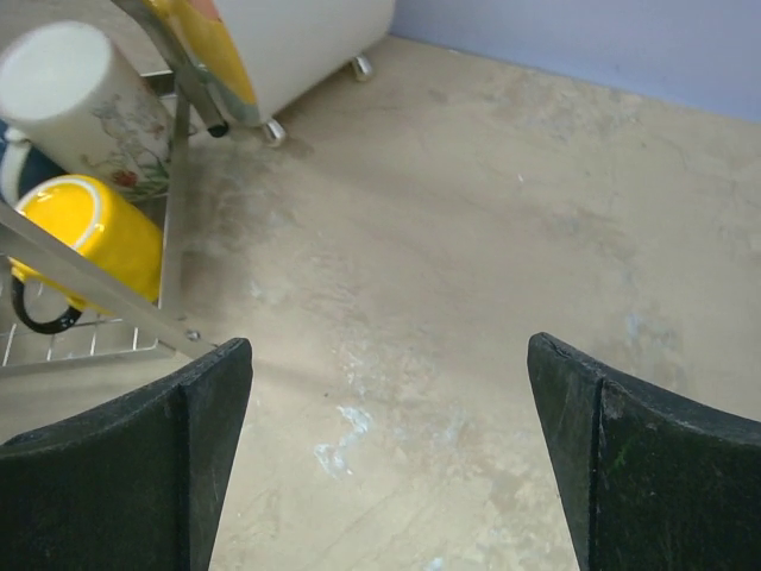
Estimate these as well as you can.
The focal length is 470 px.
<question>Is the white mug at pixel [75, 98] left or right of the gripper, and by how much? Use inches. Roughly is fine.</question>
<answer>left: 9 in</answer>
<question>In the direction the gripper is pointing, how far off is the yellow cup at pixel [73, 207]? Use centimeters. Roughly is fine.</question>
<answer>17 cm</answer>
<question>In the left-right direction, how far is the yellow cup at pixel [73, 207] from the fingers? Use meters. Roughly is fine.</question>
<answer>left: 0.22 m</answer>
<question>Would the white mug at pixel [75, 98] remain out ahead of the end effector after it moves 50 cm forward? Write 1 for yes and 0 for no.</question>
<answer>0</answer>
